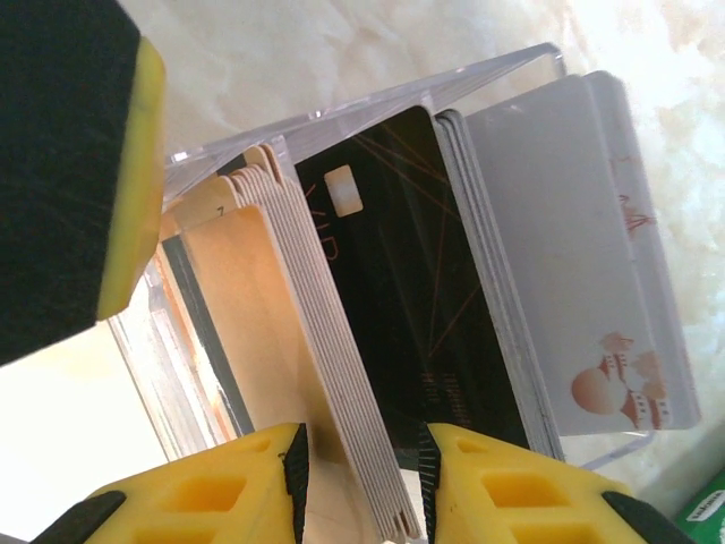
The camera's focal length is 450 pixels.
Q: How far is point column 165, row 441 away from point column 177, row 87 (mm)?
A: Best guess: 105 mm.
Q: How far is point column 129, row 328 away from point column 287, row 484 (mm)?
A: Best guess: 76 mm.
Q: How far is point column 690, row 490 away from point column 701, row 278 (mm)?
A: Best guess: 104 mm.
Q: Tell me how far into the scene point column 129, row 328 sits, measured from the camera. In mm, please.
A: 128 mm or so.
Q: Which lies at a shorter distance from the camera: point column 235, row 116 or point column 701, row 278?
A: Should be point column 235, row 116.
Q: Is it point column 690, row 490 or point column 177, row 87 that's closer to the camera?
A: Point column 177, row 87 is nearer the lens.
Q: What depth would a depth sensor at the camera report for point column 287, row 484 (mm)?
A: About 78 mm.
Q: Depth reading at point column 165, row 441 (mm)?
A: 132 mm.
